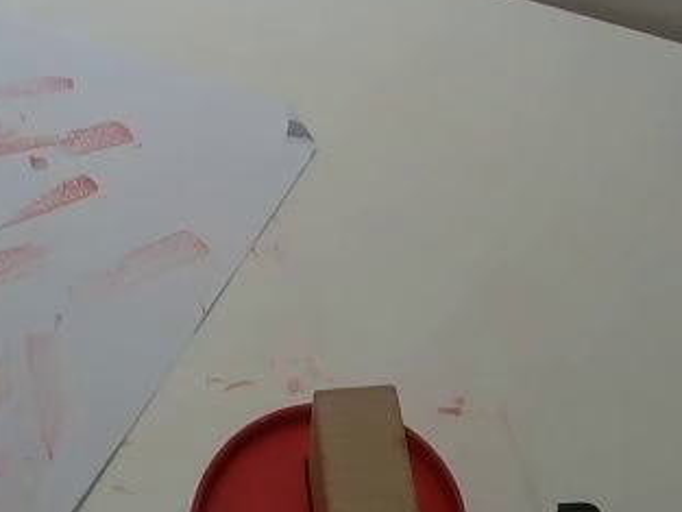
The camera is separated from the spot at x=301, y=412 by 8.6 inches.
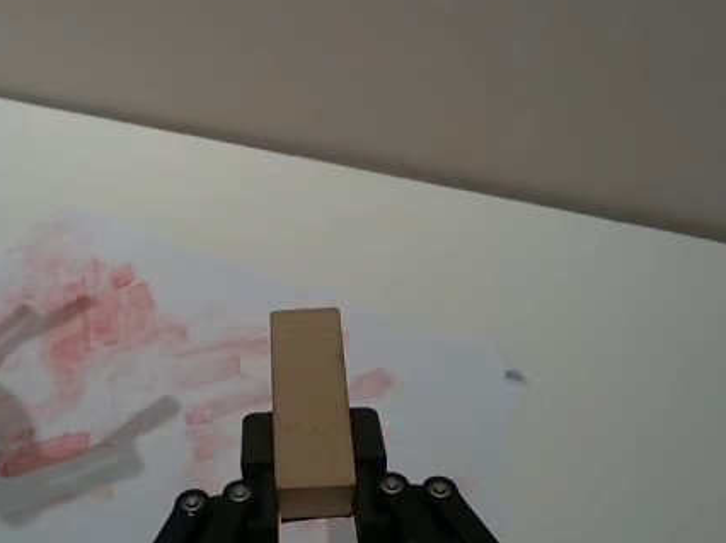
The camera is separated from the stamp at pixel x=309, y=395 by 6.3 inches.
